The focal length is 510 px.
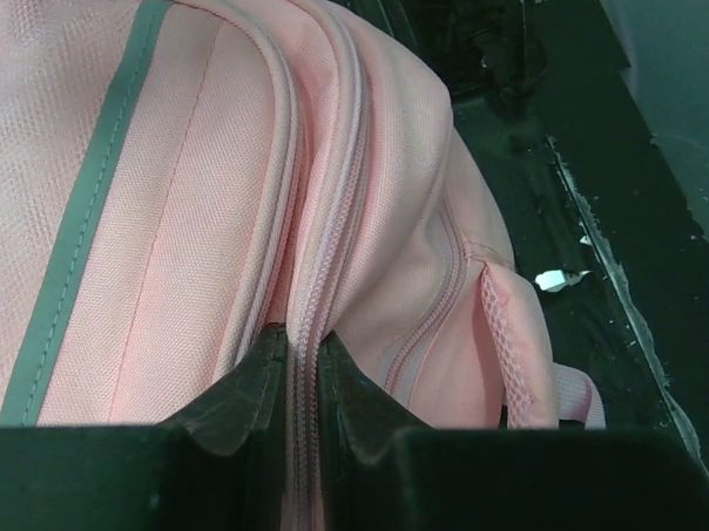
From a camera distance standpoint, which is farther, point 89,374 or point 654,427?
point 654,427

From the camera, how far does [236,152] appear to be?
0.449ft

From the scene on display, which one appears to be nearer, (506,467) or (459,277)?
(506,467)

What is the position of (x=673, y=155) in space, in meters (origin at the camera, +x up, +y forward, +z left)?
(0.064, 0.310, -0.184)

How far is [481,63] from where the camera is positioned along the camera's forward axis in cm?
33.4

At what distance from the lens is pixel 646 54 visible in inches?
13.03

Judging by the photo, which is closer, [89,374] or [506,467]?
[506,467]

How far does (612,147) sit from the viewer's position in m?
0.314

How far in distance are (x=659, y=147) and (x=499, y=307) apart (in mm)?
212

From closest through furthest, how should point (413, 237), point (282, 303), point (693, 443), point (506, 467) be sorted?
point (506, 467) → point (282, 303) → point (413, 237) → point (693, 443)

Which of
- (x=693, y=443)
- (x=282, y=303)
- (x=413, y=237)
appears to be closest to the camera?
(x=282, y=303)

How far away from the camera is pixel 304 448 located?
0.357 feet

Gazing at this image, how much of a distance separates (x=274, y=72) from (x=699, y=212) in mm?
268

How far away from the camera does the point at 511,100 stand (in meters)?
0.331

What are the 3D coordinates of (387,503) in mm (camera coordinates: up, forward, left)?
(-16, 33, -2)

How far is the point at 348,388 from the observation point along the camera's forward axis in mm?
95

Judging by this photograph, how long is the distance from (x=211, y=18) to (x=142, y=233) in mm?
67

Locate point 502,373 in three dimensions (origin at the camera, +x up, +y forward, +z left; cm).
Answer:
(-3.6, 17.1, -4.9)

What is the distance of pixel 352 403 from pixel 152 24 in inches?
5.02

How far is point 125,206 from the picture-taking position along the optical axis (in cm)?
13.7

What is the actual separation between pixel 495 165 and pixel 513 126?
0.095 ft

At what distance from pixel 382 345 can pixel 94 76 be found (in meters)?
0.116

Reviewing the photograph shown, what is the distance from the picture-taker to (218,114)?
0.141m
